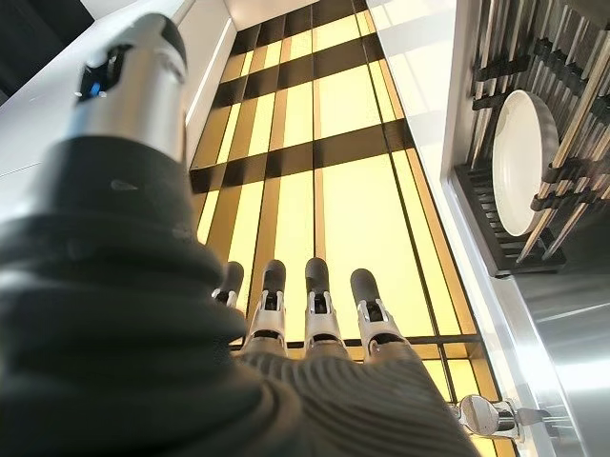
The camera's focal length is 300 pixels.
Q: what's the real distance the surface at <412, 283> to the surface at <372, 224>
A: The surface at <372, 224> lies at a distance from the surface at <412, 283> of about 174 millimetres.
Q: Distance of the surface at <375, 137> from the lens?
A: The estimated depth of the surface at <375, 137> from the camera is 877 millimetres.
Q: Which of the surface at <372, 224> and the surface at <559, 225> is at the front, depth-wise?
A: In the comparison between the surface at <372, 224> and the surface at <559, 225>, the closer to the camera is the surface at <559, 225>.
